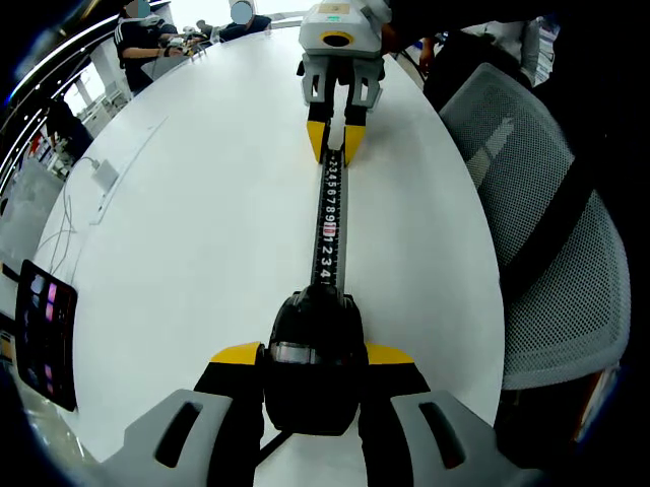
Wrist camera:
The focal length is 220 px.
Q: Range to the blade located at (327, 217) (centimetres)?
A: 20.2
Q: How far is pixel (249, 233) from where the picture was taken (centimetres)?
A: 20.6
Q: Can you measure pixel (433, 222) to the blade located at (327, 217) (centimetres)?
A: 11.6
Q: For pixel (385, 145) and pixel (447, 308), whose distance to the camera is larger?
A: pixel (385, 145)
Q: Looking at this photo, is pixel (468, 321) or pixel (472, 170) farther from where the picture was taken?
A: pixel (472, 170)
Q: Find the depth of pixel (278, 286). I need it in centimetres.
A: 18.5
Q: Is pixel (433, 222) less than 30 centimetres from the camera?
A: Yes.
Q: How distant is pixel (468, 321) from pixel (278, 286) (centimetres)?
A: 18.8
